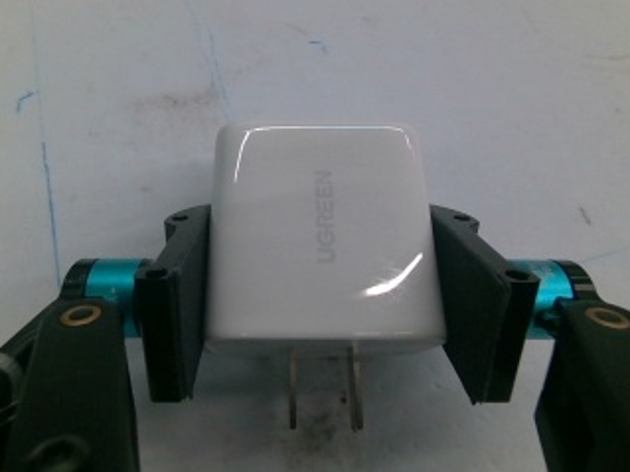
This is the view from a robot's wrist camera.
**Question:** Looking at the white charger, how wide is it (cm)? Reply in plain English.
**Answer:** Something like 4.1 cm.

